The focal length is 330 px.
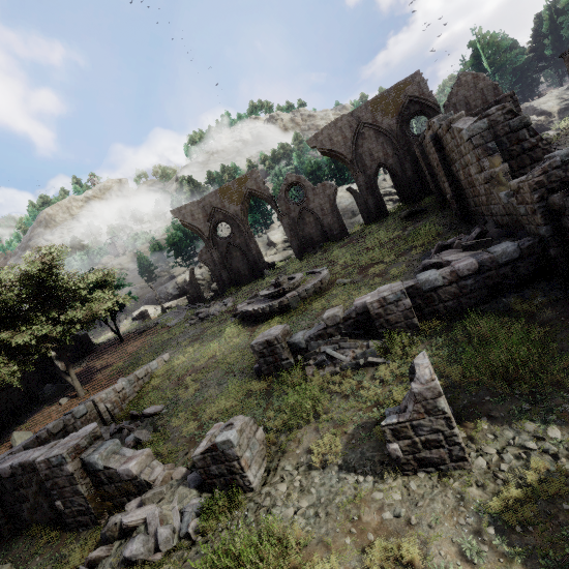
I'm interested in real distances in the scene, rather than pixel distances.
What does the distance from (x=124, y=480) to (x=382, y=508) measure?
7.15 meters

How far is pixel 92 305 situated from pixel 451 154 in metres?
22.1

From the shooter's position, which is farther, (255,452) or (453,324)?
(453,324)

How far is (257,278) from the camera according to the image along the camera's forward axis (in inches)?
1321

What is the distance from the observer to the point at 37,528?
10.6 metres

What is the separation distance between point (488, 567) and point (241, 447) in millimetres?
4989

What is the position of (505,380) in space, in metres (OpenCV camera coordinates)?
(5.03, 2.19, 7.65)

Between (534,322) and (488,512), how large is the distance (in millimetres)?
5450

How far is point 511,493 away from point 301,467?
4.18 meters

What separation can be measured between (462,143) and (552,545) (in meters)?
14.3

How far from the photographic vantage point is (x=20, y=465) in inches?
408

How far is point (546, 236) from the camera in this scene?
30.9ft

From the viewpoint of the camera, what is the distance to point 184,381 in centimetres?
1622

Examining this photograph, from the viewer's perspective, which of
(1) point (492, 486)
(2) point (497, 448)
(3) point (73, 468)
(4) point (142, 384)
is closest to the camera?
(1) point (492, 486)

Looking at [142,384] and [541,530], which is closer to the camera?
[541,530]

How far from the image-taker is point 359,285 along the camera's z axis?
1710cm

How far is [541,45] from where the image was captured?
47.0m

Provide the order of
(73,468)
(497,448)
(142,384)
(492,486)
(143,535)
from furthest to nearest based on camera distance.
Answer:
(142,384) → (73,468) → (143,535) → (497,448) → (492,486)

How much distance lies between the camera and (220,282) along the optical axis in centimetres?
3389

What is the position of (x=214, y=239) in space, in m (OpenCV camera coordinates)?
(-7.16, -4.58, 33.59)

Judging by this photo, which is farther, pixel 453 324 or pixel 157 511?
pixel 453 324

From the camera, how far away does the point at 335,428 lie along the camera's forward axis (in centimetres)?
858

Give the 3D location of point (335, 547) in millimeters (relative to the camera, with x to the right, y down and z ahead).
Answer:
(872, 4527, 5657)
